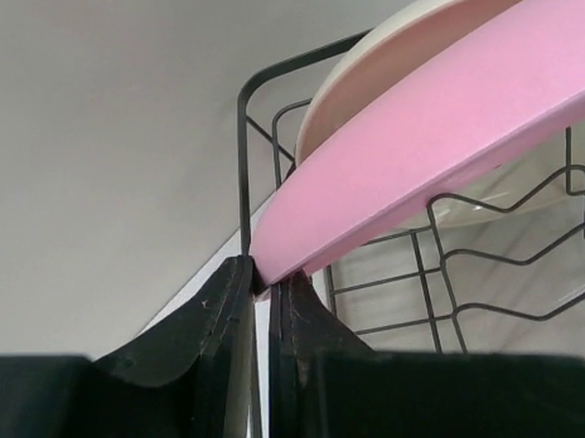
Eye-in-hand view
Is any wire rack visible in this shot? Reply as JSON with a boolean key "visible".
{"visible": true}
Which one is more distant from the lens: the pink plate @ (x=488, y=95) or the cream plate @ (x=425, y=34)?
The cream plate.
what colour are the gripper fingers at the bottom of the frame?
black
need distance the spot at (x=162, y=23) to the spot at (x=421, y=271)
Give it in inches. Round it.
9 inches.
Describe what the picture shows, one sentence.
A black gripper is at the edge of a pink plate that sits in a dark wire rack, with a cream plate behind it.
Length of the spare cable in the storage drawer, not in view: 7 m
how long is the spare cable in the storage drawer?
7 m
